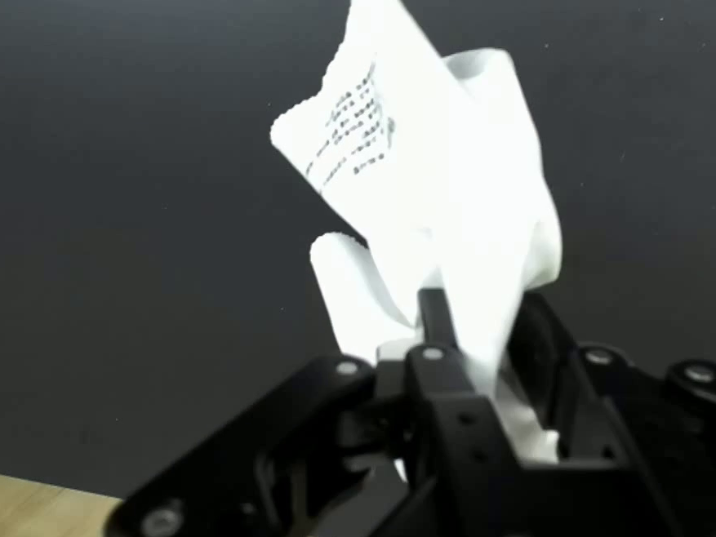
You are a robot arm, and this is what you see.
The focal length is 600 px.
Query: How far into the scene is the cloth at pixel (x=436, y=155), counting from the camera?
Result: Around 165 millimeters
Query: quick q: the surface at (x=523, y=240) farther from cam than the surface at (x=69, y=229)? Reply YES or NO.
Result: NO
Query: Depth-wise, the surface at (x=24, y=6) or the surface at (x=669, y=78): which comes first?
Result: The surface at (x=669, y=78)
